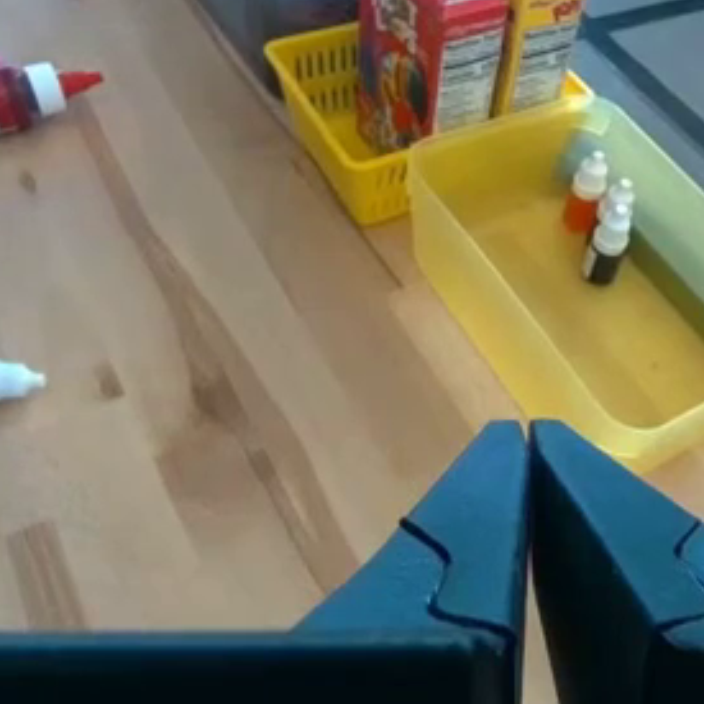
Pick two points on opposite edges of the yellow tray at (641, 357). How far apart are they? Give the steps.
Physical size ≈ 13.7 cm
Edge pixels: (496, 370), (687, 174)
Size in pixels = sqrt((687 - 496)^2 + (370 - 174)^2) = 274 px
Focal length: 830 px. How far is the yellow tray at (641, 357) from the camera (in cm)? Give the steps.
Distance from the camera = focal length * physical size / size in pixels = 830 * 13.7 / 274 = 41.5 cm
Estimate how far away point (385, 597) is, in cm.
6.2
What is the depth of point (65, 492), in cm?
33.9
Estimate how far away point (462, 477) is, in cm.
8.6
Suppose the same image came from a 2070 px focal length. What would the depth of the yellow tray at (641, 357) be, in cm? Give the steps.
Distance from the camera = focal length * physical size / size in pixels = 2070 * 13.7 / 274 = 103.5 cm
